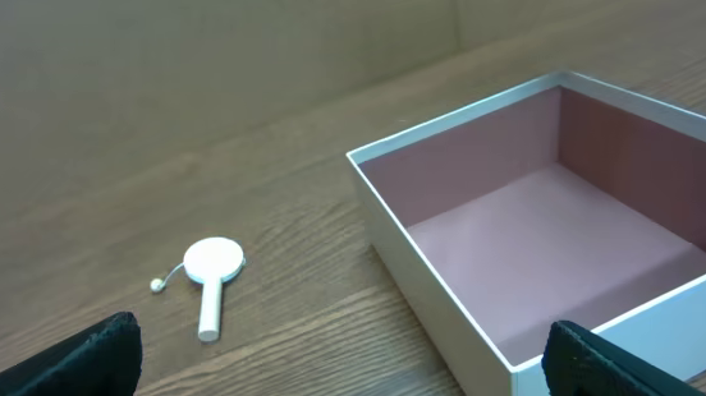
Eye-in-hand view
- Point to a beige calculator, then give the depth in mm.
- This image doesn't seem to have a beige calculator in it.
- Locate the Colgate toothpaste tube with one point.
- The camera can't see the Colgate toothpaste tube from here.
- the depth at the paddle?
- ~347 mm
